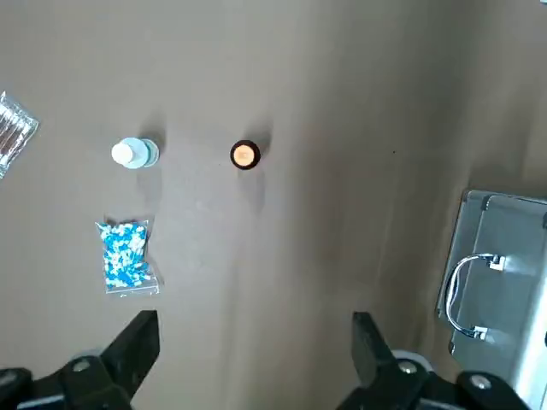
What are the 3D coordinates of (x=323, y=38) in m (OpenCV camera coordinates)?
(0.078, -0.276, 0.532)

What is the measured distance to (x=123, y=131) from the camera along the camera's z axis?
1.790 ft

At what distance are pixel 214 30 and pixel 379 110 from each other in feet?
0.979

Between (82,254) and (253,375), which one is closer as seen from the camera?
(82,254)

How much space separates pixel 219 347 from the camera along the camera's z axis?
2.037 ft

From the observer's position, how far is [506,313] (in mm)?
388

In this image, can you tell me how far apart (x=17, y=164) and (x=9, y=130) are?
5.6cm

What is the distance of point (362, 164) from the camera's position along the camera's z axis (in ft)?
1.873

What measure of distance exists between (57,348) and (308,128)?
0.608m

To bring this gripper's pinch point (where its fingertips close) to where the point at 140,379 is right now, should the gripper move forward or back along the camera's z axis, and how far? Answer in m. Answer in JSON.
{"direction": "back", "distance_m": 0.034}

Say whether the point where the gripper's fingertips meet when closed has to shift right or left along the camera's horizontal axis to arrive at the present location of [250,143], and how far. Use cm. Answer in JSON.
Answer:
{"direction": "left", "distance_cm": 2.7}

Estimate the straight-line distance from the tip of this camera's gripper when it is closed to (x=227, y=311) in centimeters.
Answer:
47.9

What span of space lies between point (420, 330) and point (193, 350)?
43.4 centimetres

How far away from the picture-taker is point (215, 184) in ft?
1.861

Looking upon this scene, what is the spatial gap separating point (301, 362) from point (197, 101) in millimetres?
512

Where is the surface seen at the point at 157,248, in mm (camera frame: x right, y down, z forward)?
(-206, 68, 583)

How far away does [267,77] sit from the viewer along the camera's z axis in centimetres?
53.9

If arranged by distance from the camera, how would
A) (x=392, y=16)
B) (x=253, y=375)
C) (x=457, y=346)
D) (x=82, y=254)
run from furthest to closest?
1. (x=253, y=375)
2. (x=82, y=254)
3. (x=392, y=16)
4. (x=457, y=346)

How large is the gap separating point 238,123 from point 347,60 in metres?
0.207

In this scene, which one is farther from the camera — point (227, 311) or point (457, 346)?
point (227, 311)

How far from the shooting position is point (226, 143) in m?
0.556

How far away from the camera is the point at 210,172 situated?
0.563 m

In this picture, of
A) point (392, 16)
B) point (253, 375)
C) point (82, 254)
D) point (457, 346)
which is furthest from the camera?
point (253, 375)

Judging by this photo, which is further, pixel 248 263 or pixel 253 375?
pixel 253 375

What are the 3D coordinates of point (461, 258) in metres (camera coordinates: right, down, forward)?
(0.318, 0.083, 0.563)

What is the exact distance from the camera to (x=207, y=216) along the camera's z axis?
57.6 centimetres

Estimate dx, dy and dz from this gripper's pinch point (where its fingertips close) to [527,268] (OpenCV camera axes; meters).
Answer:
(0.291, 0.015, 0.212)
